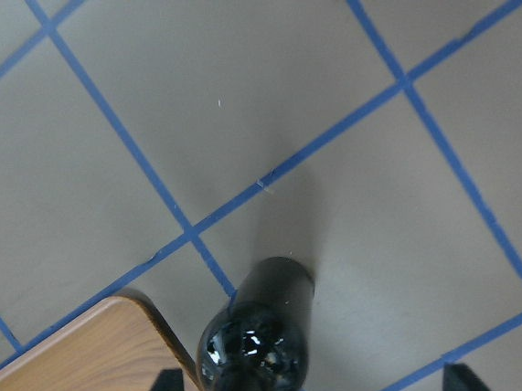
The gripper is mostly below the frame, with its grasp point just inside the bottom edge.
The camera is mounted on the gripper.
left or right of the jaws: the bottle
=> Left, judging by the image.
Going 30 millimetres along the direction the fingers point: short of the bottle still?
=> Yes
